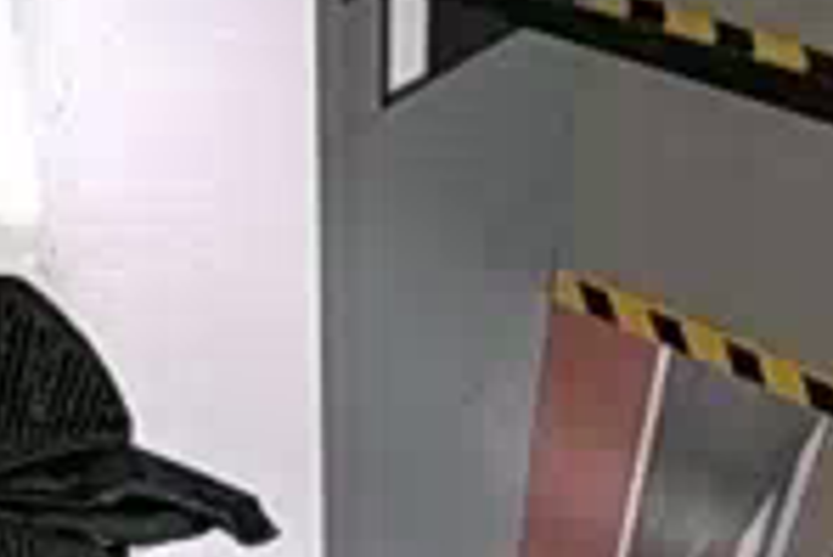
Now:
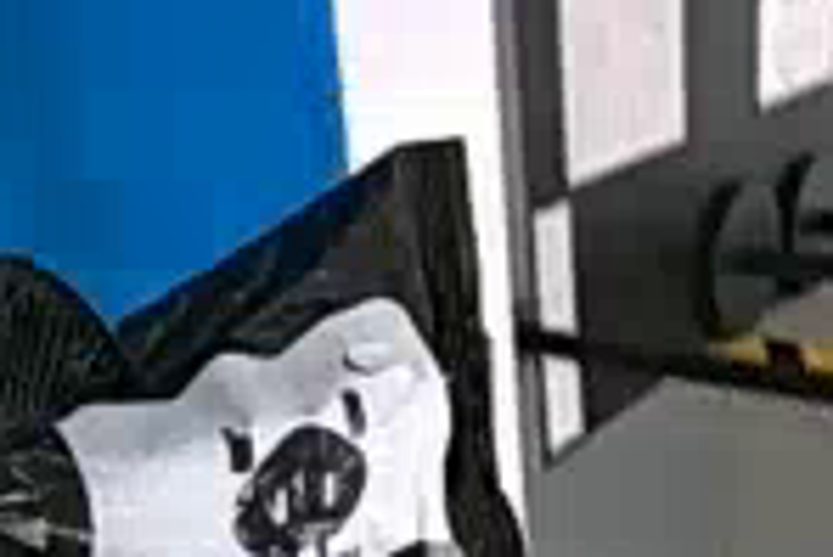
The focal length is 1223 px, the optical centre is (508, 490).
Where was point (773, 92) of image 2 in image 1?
out of view
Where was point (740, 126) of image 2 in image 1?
out of view
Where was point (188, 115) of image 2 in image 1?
out of view
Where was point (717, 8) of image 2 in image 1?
out of view
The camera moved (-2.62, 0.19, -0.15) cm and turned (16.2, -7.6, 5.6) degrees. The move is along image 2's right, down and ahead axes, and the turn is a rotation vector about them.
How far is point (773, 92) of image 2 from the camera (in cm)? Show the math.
Same point in image 1: out of view, so can't triangulate
Depth ≈ 253.1 cm
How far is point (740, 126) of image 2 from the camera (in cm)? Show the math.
Same point in image 1: out of view, so can't triangulate
Depth ≈ 243.2 cm
